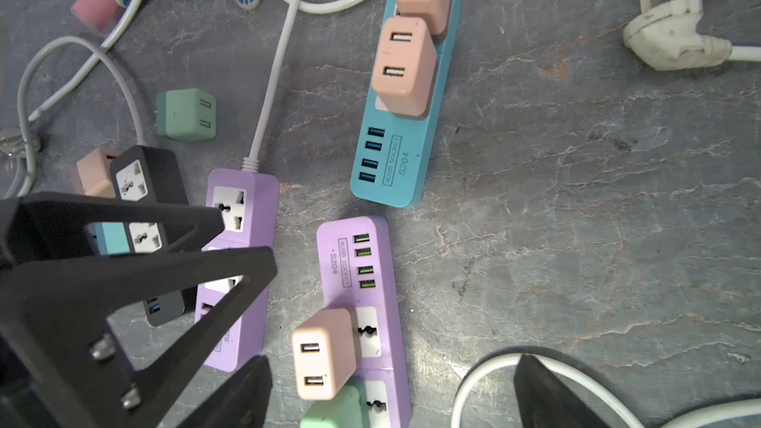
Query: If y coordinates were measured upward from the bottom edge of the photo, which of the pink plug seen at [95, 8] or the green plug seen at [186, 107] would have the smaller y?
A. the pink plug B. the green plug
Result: B. the green plug
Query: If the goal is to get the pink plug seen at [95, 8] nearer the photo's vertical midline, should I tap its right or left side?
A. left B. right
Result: A. left
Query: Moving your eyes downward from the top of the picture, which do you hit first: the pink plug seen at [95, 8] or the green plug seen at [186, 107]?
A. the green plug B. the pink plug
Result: B. the pink plug
